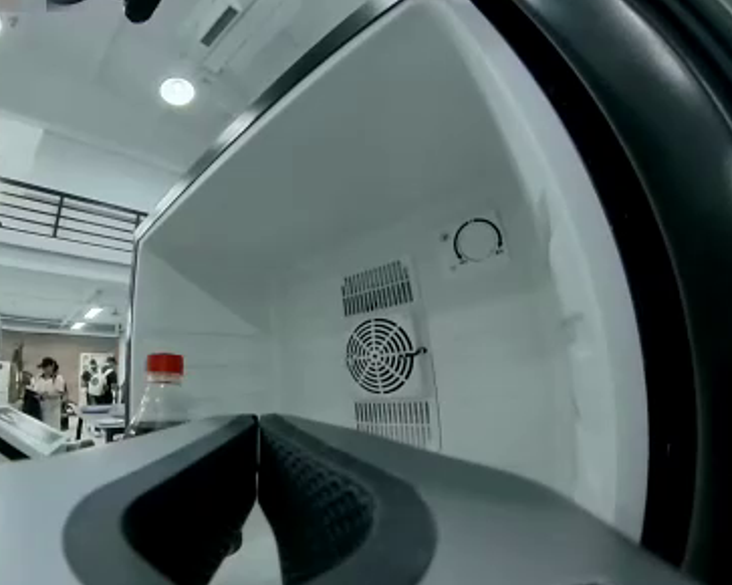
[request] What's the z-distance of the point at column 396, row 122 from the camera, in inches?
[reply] 7.6 inches
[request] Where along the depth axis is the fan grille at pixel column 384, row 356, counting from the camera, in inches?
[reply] 13.4 inches
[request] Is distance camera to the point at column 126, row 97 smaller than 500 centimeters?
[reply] yes
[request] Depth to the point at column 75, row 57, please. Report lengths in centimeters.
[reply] 187.1 centimeters
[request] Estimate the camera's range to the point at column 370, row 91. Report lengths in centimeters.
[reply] 16.4 centimeters
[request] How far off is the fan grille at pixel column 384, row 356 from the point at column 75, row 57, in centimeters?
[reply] 460.7 centimeters
